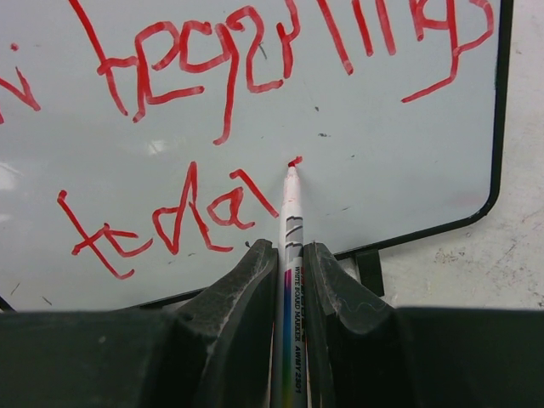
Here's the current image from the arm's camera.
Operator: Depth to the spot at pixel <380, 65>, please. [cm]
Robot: Maybe 16.1cm.
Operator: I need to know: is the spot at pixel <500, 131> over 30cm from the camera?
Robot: No
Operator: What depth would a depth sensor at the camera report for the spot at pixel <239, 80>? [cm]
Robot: 16.3cm from the camera.
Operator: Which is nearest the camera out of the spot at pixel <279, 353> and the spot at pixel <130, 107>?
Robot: The spot at pixel <279, 353>, it seems.
